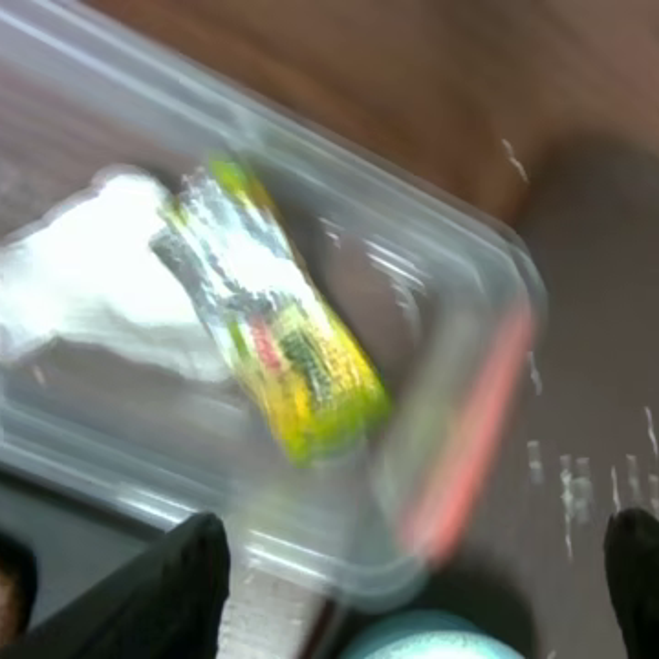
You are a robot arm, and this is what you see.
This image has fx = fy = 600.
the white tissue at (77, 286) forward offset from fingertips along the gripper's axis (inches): 6.6
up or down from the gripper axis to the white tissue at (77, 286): down
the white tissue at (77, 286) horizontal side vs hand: left
